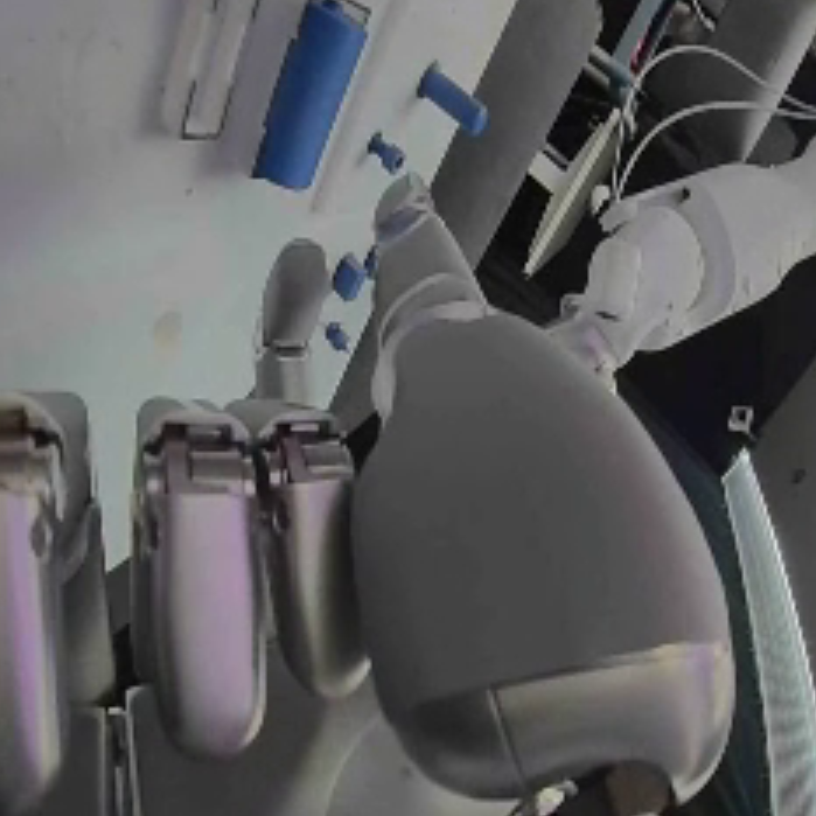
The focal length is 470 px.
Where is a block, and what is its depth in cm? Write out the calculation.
Pixel: (313, 92)
Opposite edges: (279, 78), (341, 102)
Span in pixels = √((341 − 279)² + (102 − 78)²) = 66 px
True span ≈ 2.5 cm
Distance from the camera = focal length × true span / span in pixels = 470 × 2.5 / 66 = 17.8 cm
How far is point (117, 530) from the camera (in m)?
0.252
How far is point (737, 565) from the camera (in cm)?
202.4
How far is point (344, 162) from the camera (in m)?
0.257
